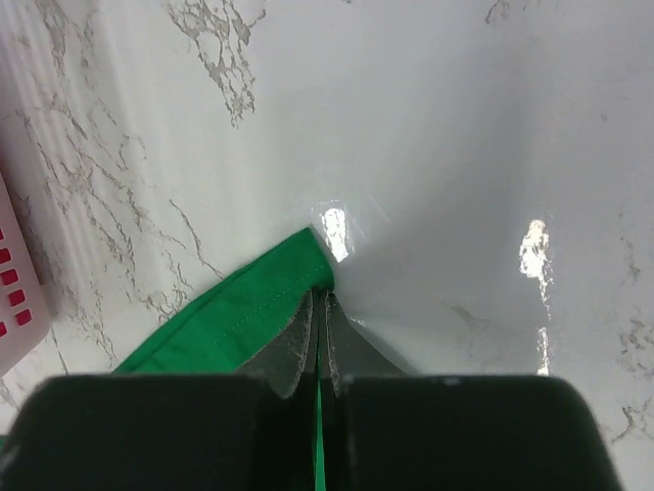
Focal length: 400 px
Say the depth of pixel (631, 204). Around 11.1 centimetres.
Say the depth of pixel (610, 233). Around 11.5 centimetres.
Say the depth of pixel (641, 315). Around 11.8 centimetres.
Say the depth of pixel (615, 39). Around 10.2 centimetres.
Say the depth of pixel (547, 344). Around 12.9 centimetres.
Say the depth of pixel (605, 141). Around 10.9 centimetres.
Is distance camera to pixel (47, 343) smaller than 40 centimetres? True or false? True.
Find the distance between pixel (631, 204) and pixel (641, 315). Around 3.4 centimetres.
